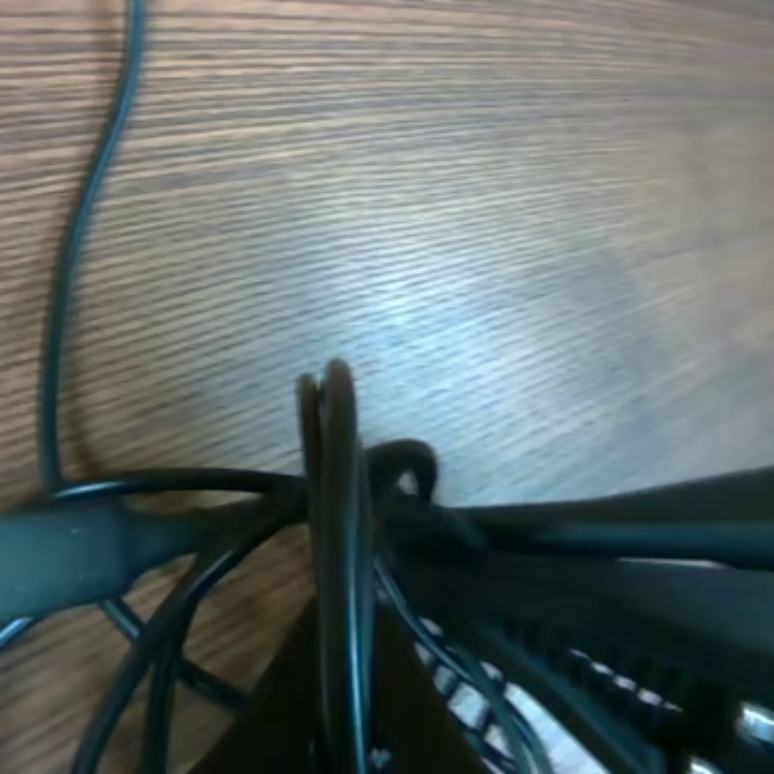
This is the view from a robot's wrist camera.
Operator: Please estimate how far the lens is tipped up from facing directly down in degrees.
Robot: approximately 39°
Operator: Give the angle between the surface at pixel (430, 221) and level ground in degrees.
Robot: approximately 0°
